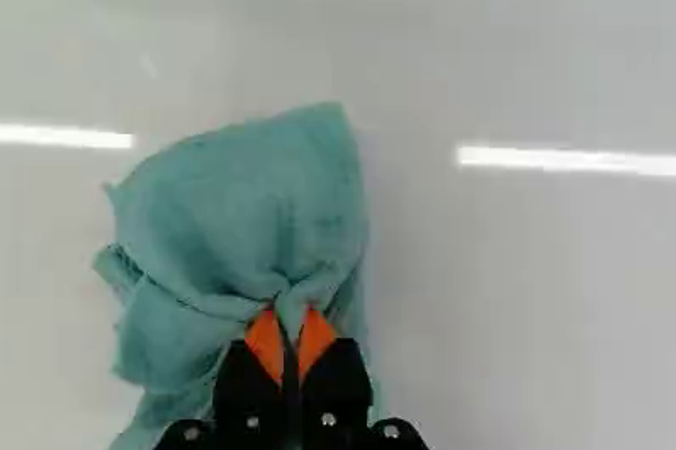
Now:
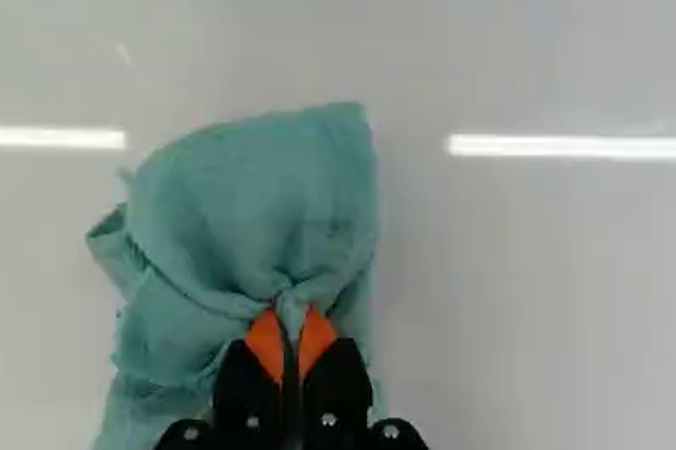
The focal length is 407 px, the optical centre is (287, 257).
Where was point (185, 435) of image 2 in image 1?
on the gripper
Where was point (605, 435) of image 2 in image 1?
out of view
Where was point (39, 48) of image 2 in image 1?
[78, 66]
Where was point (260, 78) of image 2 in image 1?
[296, 102]
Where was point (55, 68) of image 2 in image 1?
[93, 86]
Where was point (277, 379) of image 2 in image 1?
on the gripper
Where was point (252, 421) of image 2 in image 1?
on the gripper
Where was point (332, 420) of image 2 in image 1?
on the gripper
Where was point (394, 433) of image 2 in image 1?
on the gripper
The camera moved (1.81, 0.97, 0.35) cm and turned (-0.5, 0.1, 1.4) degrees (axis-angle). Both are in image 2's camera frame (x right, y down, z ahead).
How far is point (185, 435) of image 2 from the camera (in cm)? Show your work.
Same point in image 1: it moves with the camera, so can't triangulate
Depth ≈ 12.2 cm
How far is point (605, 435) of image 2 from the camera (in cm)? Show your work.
Same point in image 1: out of view, so can't triangulate
Depth ≈ 19.7 cm
